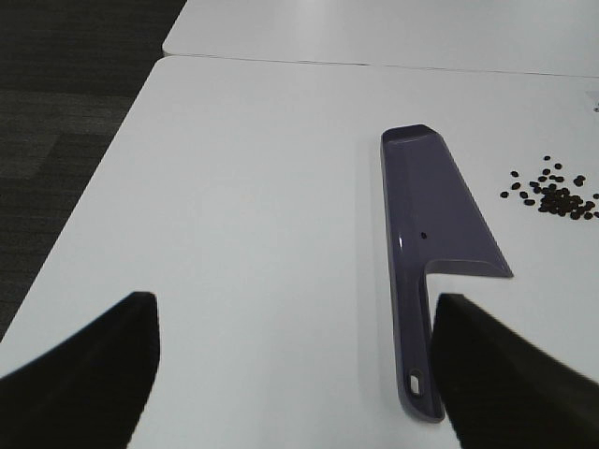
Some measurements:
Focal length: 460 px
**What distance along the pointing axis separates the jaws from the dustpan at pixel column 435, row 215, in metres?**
0.345 m forward.

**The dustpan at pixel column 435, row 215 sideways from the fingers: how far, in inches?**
It comes to 5.9 in right.

